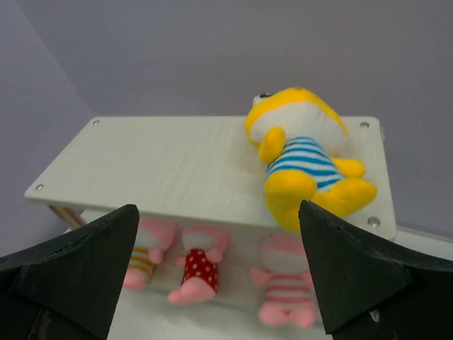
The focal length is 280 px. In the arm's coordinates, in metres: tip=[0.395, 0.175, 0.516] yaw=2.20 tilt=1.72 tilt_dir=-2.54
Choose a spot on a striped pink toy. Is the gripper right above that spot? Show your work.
Striped pink toy: pixel (285, 276)
Where the gripper would land: (249, 315)
Gap right in the picture ≈ 0.047 m
Gap up in the picture ≈ 0.141 m
Picture right, in the arm's axes = (cos(yaw), sin(yaw)) = (cos(2.20), sin(2.20)) = (-0.589, 0.808)
Picture up, in the arm's axes = (-sin(yaw), cos(yaw)) = (-0.808, -0.589)
Move = gap right × picture right + gap up × picture up = 0.047 × (-0.589, 0.808) + 0.141 × (-0.808, -0.589) = (-0.142, -0.045) m
Goal = tip + move = (0.395, 0.175) + (-0.142, -0.045) = (0.253, 0.130) m
Distance to move = √((-0.142)² + (-0.045)²) = 0.149 m
Lined up (within 0.02 m)? 0.149 ≥ 0.02, so no
